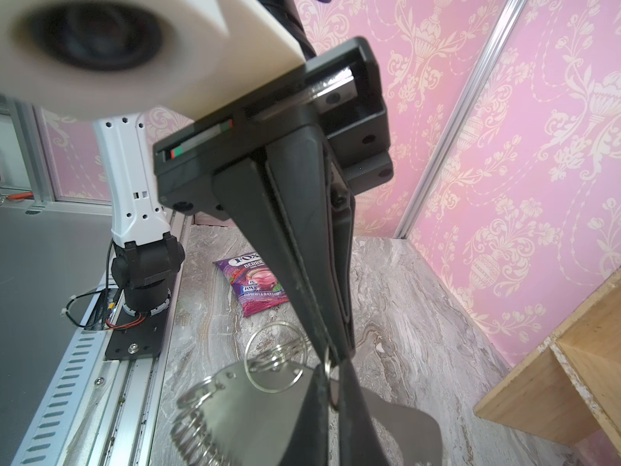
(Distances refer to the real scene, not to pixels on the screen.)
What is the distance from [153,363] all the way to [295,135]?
463 mm

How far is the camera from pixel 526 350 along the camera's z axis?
579 millimetres

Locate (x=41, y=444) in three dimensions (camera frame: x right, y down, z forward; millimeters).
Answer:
(-307, 227, 336)

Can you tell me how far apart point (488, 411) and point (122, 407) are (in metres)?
0.592

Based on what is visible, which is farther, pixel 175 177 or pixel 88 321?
pixel 88 321

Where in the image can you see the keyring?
(248, 371)

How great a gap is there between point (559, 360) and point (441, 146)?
2.126ft

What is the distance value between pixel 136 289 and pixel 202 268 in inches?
6.75

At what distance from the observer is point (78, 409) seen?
1.203ft

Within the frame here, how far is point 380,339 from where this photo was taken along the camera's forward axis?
0.563 m

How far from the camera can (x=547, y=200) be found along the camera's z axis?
55.3cm

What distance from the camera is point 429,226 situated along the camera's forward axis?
890 millimetres

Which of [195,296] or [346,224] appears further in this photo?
[195,296]

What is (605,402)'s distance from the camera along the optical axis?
0.946ft

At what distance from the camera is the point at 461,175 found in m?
0.775

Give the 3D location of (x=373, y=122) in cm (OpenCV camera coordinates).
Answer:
(2.8, -4.6, 11.2)

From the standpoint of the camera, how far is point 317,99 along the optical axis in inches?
3.89
